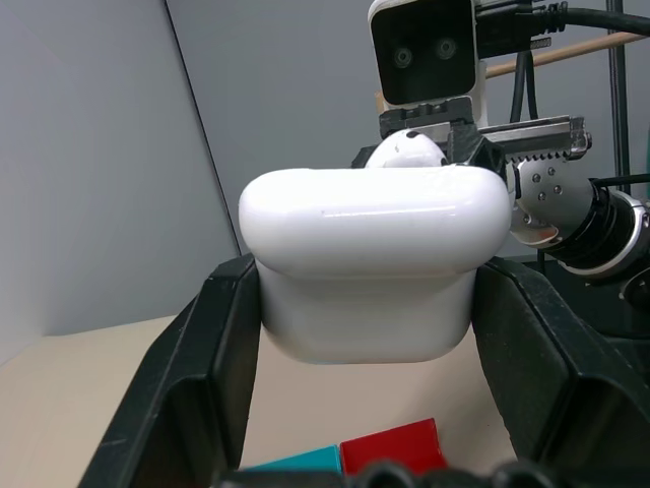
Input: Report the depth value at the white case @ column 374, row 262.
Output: Roughly 7.3 centimeters.
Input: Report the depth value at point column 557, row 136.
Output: Roughly 14.5 centimeters.
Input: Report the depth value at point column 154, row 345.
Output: Roughly 6.5 centimeters.
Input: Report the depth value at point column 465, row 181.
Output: Roughly 7.2 centimeters.
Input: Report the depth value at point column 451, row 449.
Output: Roughly 29.5 centimeters.
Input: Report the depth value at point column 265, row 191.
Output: Roughly 7.3 centimeters.
